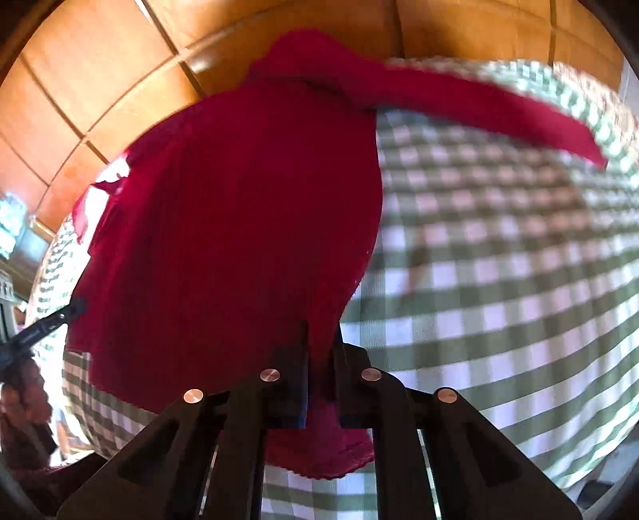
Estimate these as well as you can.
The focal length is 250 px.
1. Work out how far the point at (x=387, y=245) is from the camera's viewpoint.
About 7.1 inches
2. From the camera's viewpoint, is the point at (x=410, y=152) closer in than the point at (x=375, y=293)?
No
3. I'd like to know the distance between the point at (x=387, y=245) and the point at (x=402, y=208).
About 1.5 inches
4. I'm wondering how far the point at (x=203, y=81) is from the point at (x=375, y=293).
About 19.9 inches
